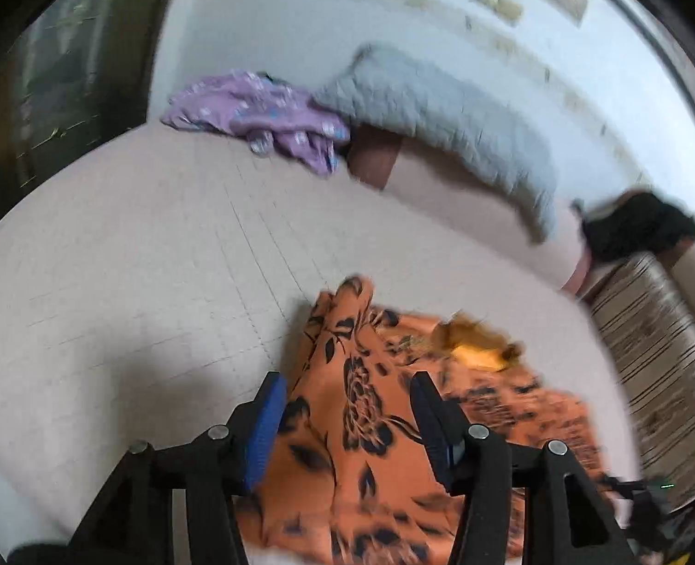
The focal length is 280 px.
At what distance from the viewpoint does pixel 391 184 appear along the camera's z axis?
2.032 ft

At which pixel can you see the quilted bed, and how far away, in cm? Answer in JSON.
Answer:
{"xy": [139, 264], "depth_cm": 23.4}

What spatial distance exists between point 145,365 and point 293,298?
0.159 metres

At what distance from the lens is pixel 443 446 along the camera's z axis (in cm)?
6.9

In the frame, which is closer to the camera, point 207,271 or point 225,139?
point 207,271

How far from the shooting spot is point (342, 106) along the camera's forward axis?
498mm

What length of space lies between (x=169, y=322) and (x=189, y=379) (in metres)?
0.058

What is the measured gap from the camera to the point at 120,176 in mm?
323

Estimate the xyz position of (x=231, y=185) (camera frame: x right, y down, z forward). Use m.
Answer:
(-0.180, -0.155, 0.399)

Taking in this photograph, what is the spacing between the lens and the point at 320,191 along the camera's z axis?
19.32 inches

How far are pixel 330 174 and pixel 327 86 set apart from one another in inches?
7.71

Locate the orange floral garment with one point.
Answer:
(360,416)

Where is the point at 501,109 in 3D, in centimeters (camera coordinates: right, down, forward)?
(41.9, -48.5, 58.6)

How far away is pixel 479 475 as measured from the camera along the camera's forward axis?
53mm

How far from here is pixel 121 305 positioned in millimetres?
195

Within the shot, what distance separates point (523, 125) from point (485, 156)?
27.2 cm

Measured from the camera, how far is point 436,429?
0.077m

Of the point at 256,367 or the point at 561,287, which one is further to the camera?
the point at 561,287

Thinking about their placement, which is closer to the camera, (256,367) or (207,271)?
(256,367)
